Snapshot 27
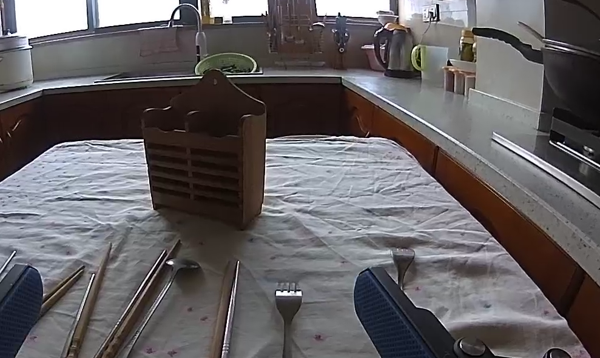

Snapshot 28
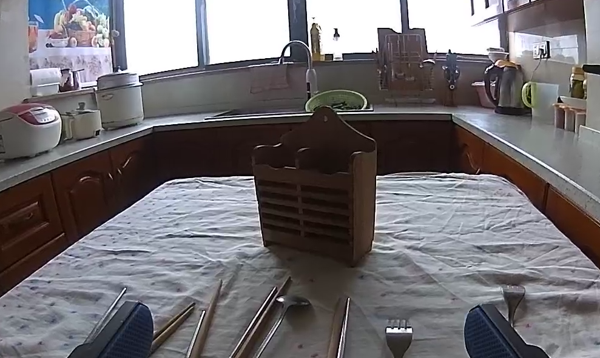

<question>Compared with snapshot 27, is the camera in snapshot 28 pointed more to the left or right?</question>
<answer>Left</answer>
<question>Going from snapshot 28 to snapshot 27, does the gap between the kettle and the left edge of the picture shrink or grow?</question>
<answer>Shrink</answer>
